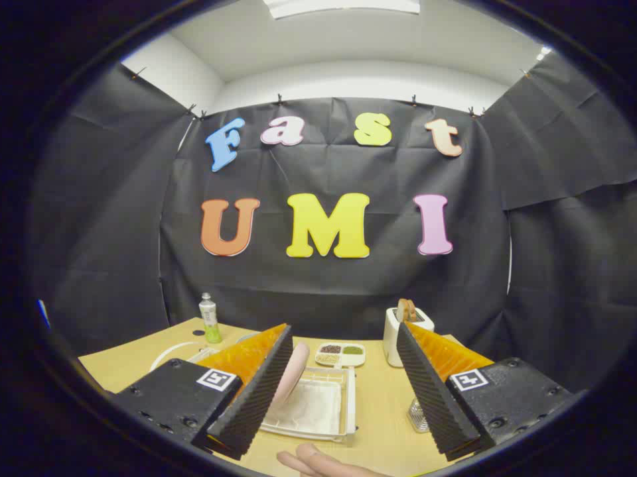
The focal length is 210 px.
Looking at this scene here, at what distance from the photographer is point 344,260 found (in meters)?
0.867

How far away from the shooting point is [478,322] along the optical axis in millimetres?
710

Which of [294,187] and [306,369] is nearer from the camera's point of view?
[306,369]

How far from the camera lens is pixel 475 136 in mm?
790

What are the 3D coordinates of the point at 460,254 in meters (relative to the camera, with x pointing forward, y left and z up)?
(0.786, -0.619, -0.076)

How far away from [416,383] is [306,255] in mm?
818

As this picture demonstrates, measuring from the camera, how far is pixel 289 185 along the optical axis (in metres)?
0.931

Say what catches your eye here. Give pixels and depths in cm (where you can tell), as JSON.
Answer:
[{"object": "pink plate", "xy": [290, 372]}, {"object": "small white tray", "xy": [342, 354], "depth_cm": 58.4}, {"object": "small bottle", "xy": [209, 318], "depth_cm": 61.6}, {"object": "white toaster", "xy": [392, 341]}, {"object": "white dish rack", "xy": [322, 407]}, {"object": "clear ribbed glass", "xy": [417, 415]}]

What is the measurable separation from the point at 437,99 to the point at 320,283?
1.372 metres

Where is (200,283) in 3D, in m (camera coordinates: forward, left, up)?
(0.915, 0.593, -0.243)

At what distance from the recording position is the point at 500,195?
2.426 ft

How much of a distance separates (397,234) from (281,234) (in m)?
0.490

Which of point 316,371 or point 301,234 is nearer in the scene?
point 316,371

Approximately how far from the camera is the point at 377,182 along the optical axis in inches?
34.77

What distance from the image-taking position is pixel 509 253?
704mm

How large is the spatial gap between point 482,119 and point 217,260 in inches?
66.10

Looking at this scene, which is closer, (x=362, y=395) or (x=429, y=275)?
(x=362, y=395)

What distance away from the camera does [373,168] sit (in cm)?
89.0
